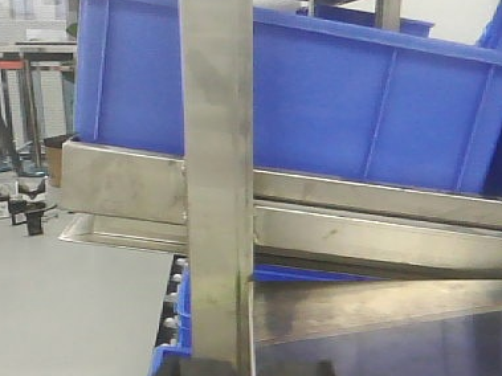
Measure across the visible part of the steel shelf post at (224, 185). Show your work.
True size ≈ 6.1 cm
Edges: (186, 186), (252, 185)
Size in the image = √((252 - 186)² + (186 - 185)²) = 66 px
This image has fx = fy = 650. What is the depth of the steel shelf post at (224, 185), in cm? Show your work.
Distance = focal length × true size / size in the image = 650 × 6.1 / 66 = 60.1 cm
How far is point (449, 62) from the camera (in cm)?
66.5
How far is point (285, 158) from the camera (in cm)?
68.7
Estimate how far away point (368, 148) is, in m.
0.688
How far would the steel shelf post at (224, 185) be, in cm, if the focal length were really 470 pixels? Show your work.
Distance = focal length × true size / size in the image = 470 × 6.1 / 66 = 43.4 cm
